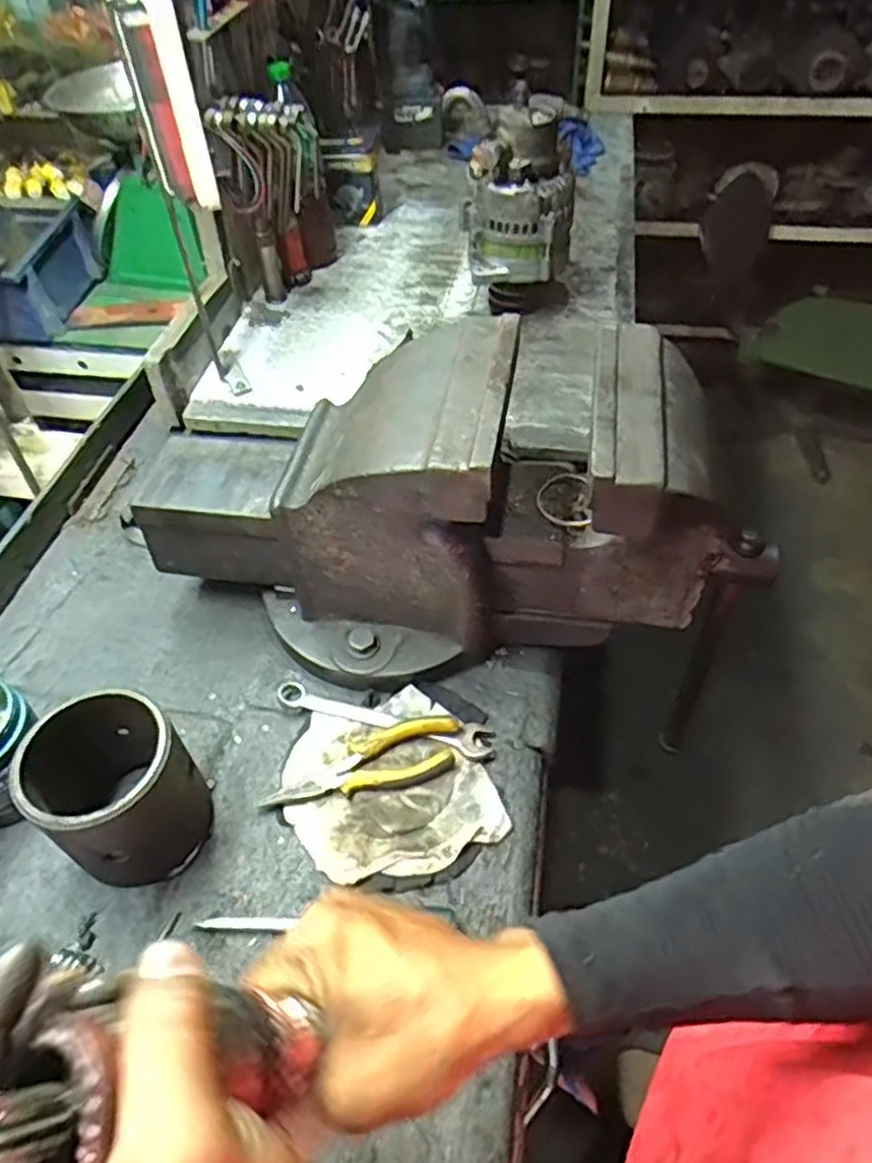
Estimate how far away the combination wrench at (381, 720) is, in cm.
66.4
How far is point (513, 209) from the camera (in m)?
0.926
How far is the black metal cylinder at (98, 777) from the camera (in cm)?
57.0
